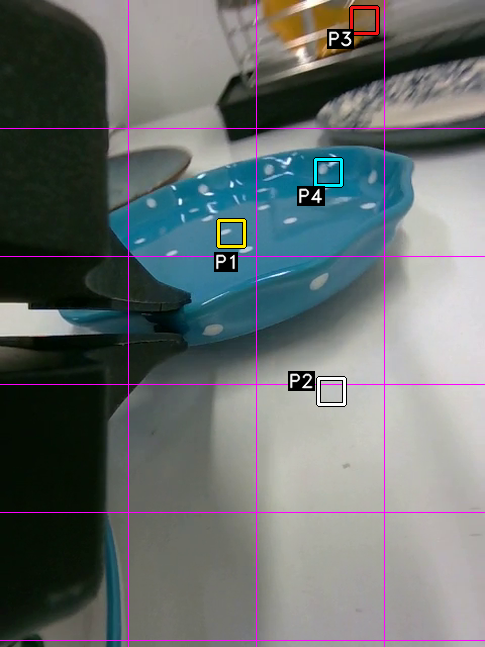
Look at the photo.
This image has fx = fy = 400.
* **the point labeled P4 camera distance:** 9.6 inches
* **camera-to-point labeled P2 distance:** 5.7 inches
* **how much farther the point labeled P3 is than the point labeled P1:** 12.8 inches
